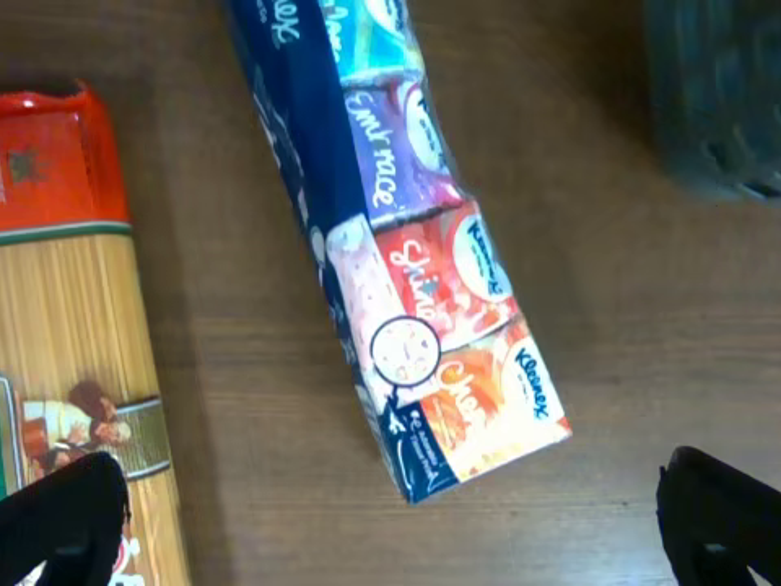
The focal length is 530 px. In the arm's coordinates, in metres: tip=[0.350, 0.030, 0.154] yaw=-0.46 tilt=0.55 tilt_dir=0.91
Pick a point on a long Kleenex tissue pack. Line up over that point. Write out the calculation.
Long Kleenex tissue pack: at (459, 399)
Going straight down, the gripper lands at: (367, 404)
Offset right in the picture ≈ 0.036 m
Offset up in the picture ≈ 0.002 m
Picture right, in the arm's axes = (cos(yaw), sin(yaw)) = (cos(-0.46), sin(-0.46)) = (0.896, -0.444)
Picture up, in the arm's axes = (-sin(yaw), cos(yaw)) = (0.444, 0.896)
Move = offset right × picture right + offset up × picture up = 0.036 × (0.896, -0.444) + 0.002 × (0.444, 0.896) = (0.033, -0.014) m
Target = tip + move = (0.350, 0.030) + (0.033, -0.014) = (0.383, 0.016) m
Distance to move = √(0.033² + (-0.014)²) = 0.036 m
Lined up already (within 0.02 m)? 0.036 ≥ 0.02, so no
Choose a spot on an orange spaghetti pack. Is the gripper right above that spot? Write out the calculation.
Orange spaghetti pack: at (36, 342)
Going straight down, the gripper lands at: (367, 404)
Offset right in the picture ≈ -0.133 m
Offset up in the picture ≈ 0.022 m
Picture right, in the arm's axes = (cos(yaw), sin(yaw)) = (cos(-0.46), sin(-0.46)) = (0.896, -0.444)
Picture up, in the arm's axes = (-sin(yaw), cos(yaw)) = (0.444, 0.896)
Move = offset right × picture right + offset up × picture up = -0.133 × (0.896, -0.444) + 0.022 × (0.444, 0.896) = (-0.109, 0.079) m
Target = tip + move = (0.350, 0.030) + (-0.109, 0.079) = (0.241, 0.109) m
Distance to move = √((-0.109)² + 0.079²) = 0.135 m
Lined up (within 0.02 m)? 0.135 ≥ 0.02, so no
